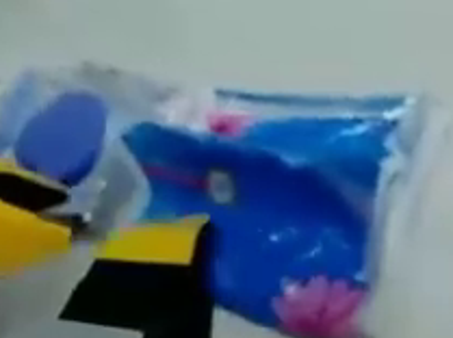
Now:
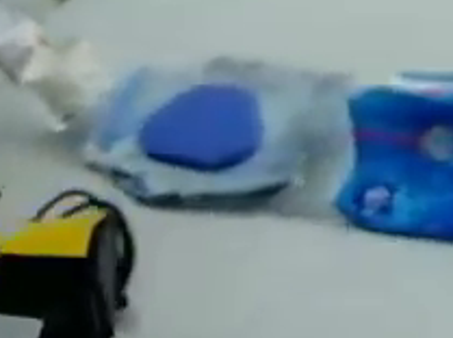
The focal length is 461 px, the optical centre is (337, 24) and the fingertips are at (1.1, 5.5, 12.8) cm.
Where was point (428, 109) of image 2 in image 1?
[200, 151]
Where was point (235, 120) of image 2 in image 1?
[84, 132]
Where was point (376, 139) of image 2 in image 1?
[163, 178]
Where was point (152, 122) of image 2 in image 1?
[25, 132]
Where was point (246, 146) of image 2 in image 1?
[81, 163]
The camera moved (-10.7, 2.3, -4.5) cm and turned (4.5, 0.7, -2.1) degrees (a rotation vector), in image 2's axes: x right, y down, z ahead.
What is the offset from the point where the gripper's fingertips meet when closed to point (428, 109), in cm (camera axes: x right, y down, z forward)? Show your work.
Match in image 1: (200, 151)
Lens distortion: large, but it has little effect on this depth
Corrected for the turn = (200, 151) rotated by (-4.5, -0.7, 2.1) degrees = (185, 186)
Parallax in x = 185 - 428 = -243 px
Pixels from centre = 185 - 337 = -152 px
Depth = (focal length · move right - pixels from centre · move ahead) / parallax = (461 · (-10.7) - (-152) · (-4.5)) / (-243) = (-4932.7 - 684) / (-243) = -5616.7 / (-243) = 23.1 cm
Right of the camera ≈ 4.7 cm
Down from the camera ≈ 4.4 cm
From the fingertips = (right, down, depth) - fingertips = (4.7, 4.4, 23.1) - (1.1, 5.5, 12.8) = (3.6, -1.1, 10.3) cm
Between the fingers? no
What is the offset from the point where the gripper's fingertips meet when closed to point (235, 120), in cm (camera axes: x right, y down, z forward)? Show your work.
Match in image 1: (84, 132)
Lens distortion: too large to triangulate
Depth ≈ 30.4 cm
Right of the camera ≈ -7.0 cm
Down from the camera ≈ 6.6 cm
From the fingertips = (right, down, depth) - fingertips = (-7.0, 6.6, 30.4) - (1.1, 5.5, 12.8) = (-8.1, 1.1, 17.6) cm
Between the fingers? no
